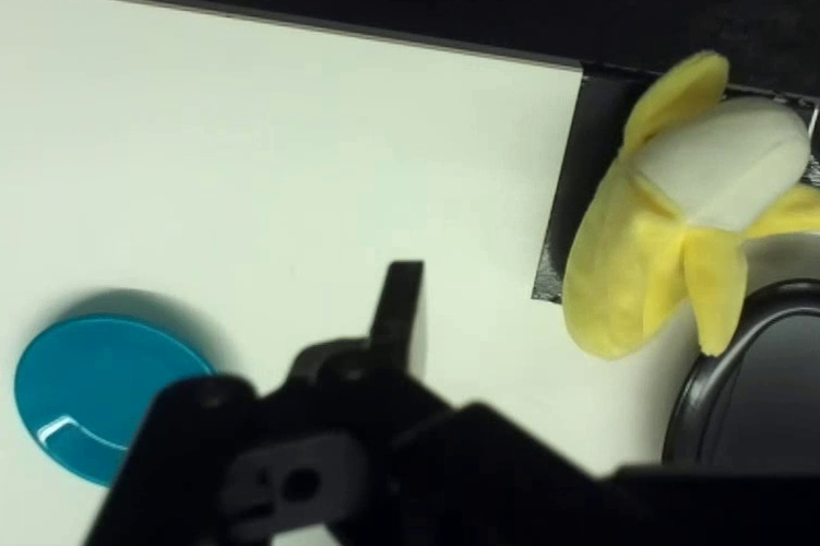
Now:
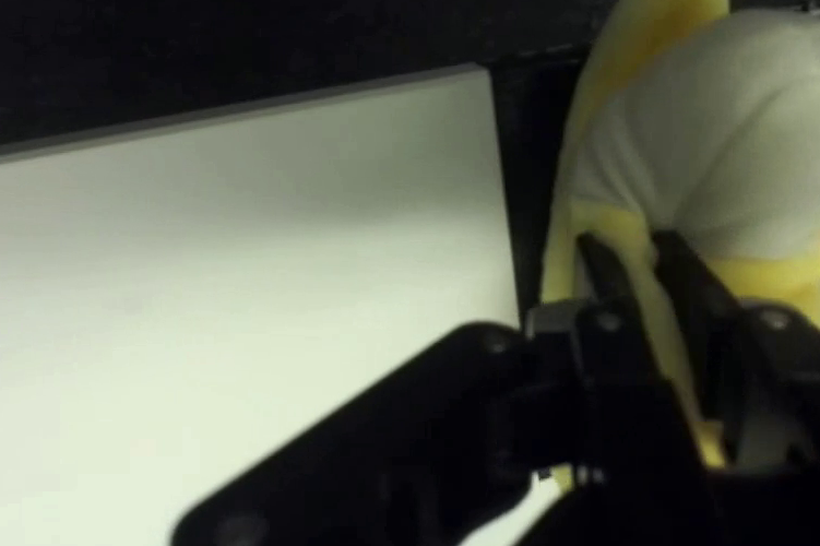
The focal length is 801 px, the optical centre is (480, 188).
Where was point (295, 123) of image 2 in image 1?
[476, 63]
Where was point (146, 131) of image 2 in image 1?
[402, 41]
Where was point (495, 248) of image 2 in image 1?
[555, 165]
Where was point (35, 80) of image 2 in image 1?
out of view
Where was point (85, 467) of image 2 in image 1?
[309, 199]
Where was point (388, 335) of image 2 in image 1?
[482, 190]
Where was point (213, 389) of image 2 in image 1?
[384, 183]
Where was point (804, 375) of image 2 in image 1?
on the gripper
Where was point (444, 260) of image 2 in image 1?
[526, 162]
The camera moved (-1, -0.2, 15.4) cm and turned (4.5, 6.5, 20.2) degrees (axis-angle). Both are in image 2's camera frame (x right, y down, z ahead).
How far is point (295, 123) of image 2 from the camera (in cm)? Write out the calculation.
Match in image 1: (476, 63)
Lens distortion: small
With the camera's turn undone = (476, 63) rotated by (-4.5, -6.5, -20.2) degrees = (355, 150)
Disparity in x = 355 - 295 = 60 px
Pixels from centre = 355 - 480 = -125 px
Depth = (focal length × move right - pixels from centre × move ahead) / disparity = (801 × (-1) - (-125) × 15.4) / 60 = (-801 - (-1925)) / 60 = 1124 / 60 = 18.7 cm
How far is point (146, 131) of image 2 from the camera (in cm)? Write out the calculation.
Match in image 1: (402, 41)
Lens distortion: small
With the camera's turn undone = (402, 41) rotated by (-4.5, -6.5, -20.2) degrees = (276, 154)
Disparity in x = 276 - 146 = 130 px
Pixels from centre = 276 - 480 = -204 px
Depth = (focal length × move right - pixels from centre × move ahead) / disparity = (801 × (-1) - (-204) × 15.4) / 130 = (-801 - (-3141.6)) / 130 = 2340.6 / 130 = 18.0 cm
